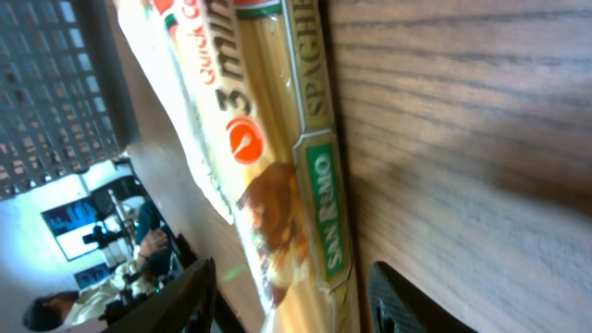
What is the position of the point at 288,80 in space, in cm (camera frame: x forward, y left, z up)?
(11.5, 0.2, 3.3)

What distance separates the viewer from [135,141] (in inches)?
26.20

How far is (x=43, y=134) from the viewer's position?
488 mm

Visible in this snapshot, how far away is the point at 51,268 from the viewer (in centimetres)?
291.3

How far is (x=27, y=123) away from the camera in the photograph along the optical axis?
0.466 meters

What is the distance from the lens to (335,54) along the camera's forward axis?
0.436 feet

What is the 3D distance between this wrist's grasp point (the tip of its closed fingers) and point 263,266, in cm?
4.0

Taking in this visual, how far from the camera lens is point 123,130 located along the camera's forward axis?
56.8 centimetres

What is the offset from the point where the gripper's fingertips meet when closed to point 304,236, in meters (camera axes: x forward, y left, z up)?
(0.037, -0.005, 0.004)

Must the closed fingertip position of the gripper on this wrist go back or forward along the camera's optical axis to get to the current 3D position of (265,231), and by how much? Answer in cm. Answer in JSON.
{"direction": "forward", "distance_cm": 3.2}

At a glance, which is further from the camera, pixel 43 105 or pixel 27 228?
pixel 27 228

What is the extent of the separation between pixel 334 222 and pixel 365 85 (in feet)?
0.202

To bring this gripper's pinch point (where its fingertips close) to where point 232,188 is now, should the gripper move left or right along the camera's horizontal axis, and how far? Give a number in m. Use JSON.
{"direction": "left", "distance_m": 0.025}

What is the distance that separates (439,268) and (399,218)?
2.6 cm

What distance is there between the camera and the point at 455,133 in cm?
10.2

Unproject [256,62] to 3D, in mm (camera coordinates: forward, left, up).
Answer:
(112, 14, 38)

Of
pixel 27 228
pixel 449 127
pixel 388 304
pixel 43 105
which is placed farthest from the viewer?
pixel 27 228

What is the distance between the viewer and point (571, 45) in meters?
0.073

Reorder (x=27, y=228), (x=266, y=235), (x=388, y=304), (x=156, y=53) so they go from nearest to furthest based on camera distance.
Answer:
(x=388, y=304), (x=266, y=235), (x=156, y=53), (x=27, y=228)

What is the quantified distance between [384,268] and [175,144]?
0.371 metres

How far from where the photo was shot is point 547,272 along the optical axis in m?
0.094

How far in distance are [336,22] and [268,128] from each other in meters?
0.054

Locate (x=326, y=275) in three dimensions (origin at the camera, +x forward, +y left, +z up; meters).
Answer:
(0.138, -0.016, -0.051)

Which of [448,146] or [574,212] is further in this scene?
[448,146]

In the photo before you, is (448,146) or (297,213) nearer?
(448,146)

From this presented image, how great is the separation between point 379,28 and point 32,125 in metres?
0.574

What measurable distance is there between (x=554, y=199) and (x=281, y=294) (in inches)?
4.19
